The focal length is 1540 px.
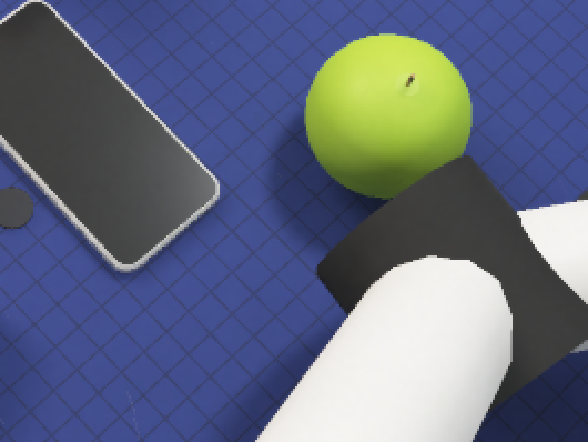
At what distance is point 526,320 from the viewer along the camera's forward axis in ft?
2.094

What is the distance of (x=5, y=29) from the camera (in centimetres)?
77.9

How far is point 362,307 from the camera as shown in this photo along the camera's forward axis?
615 mm

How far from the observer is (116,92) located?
780 millimetres

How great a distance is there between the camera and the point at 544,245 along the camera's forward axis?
0.664 m

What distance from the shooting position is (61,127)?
767mm
